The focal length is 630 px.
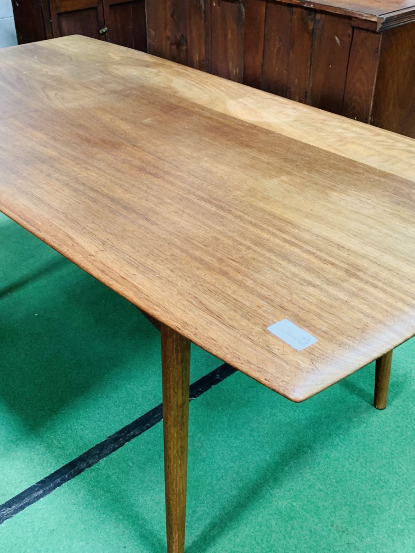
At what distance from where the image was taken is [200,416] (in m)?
1.69

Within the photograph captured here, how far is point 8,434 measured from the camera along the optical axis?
1.61m

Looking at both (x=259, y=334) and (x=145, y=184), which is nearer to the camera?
(x=259, y=334)

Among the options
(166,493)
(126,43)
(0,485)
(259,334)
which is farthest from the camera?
(126,43)

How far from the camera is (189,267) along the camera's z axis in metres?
0.97

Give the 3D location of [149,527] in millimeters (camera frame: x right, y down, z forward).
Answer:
(-131, 560, 1402)

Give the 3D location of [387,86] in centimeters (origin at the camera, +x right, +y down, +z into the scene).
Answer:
(50, -53, 175)

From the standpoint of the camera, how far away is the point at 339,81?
1.78m

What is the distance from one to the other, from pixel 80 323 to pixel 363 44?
3.84 ft

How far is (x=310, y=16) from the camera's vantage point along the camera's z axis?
1.77 metres

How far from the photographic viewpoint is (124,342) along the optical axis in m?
1.93

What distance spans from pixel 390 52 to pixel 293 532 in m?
1.24

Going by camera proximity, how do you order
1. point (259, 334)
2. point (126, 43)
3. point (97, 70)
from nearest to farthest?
point (259, 334) → point (97, 70) → point (126, 43)

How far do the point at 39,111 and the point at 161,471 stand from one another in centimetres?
93

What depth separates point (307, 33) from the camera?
1801mm

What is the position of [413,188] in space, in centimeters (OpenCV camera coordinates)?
(38, -17, 119)

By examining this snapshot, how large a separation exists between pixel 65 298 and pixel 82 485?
30.9 inches

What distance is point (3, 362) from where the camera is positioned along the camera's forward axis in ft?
6.04

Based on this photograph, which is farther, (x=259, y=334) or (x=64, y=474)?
(x=64, y=474)

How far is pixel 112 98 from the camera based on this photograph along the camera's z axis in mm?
1603

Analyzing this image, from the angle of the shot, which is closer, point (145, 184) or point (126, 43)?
point (145, 184)

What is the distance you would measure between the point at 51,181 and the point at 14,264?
115cm

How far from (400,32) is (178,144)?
2.43 feet
